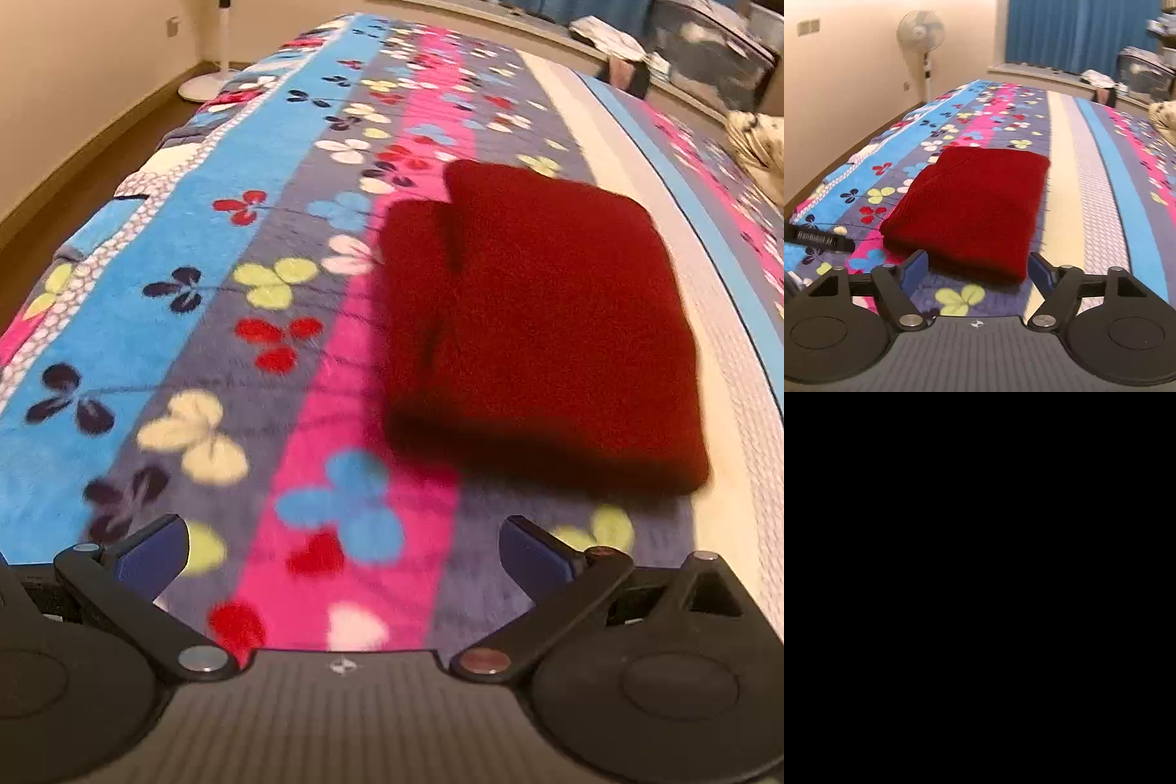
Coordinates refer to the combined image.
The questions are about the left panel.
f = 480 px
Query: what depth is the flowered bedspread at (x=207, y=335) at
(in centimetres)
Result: 32.9 centimetres.
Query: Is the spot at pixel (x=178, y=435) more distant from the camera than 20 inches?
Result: No.
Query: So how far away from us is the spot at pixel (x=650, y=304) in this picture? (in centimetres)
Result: 32.6 centimetres.
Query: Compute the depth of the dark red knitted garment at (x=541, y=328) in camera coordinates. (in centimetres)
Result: 29.9 centimetres.
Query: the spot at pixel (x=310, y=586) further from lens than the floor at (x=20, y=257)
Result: No.
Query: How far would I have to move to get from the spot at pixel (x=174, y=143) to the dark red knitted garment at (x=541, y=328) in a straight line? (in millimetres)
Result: 492 millimetres.
